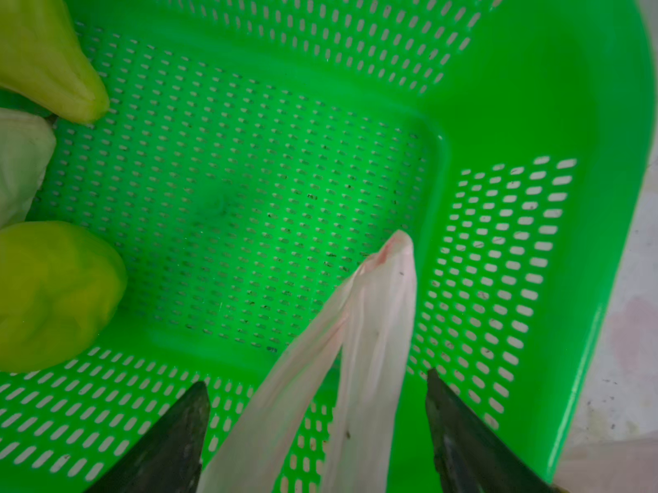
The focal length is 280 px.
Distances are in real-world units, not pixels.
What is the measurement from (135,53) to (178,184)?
0.081 m

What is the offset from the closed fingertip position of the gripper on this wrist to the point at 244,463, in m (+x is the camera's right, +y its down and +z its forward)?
(-0.023, 0.017, -0.008)

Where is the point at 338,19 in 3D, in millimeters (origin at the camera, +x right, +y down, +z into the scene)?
(5, -118, 150)

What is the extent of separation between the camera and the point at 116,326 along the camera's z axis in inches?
6.96

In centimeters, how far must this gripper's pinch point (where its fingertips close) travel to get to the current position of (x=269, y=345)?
10.8

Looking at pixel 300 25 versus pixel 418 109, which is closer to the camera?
pixel 300 25

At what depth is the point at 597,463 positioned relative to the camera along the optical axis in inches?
9.41

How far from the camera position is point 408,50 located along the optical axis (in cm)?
16.2

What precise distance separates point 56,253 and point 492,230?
8.76 inches

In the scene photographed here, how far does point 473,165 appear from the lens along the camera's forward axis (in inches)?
6.91

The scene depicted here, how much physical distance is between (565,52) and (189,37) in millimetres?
204

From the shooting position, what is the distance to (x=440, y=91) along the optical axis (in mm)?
181

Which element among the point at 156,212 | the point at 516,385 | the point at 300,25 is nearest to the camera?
the point at 516,385

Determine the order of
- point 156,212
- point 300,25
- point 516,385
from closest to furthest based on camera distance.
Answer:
point 516,385 < point 300,25 < point 156,212

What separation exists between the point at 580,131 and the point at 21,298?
0.843 ft

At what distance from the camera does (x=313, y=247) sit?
0.195 meters

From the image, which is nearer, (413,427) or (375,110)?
(413,427)

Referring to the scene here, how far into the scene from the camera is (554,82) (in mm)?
132

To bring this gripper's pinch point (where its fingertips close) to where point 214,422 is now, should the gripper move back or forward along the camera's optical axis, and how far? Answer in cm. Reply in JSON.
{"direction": "forward", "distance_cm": 5.3}

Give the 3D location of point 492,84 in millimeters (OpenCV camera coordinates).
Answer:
(92, -86, 158)

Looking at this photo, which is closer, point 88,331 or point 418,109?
point 88,331

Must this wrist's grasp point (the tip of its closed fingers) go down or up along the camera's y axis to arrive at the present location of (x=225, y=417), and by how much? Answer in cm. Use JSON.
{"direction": "down", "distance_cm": 4.1}

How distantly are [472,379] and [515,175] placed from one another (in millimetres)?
104

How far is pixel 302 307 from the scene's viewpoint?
0.197 m

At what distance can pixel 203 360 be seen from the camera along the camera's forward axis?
18.3 cm

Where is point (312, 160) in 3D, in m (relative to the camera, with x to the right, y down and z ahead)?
(-0.012, -0.056, 0.190)

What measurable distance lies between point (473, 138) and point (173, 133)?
194 millimetres
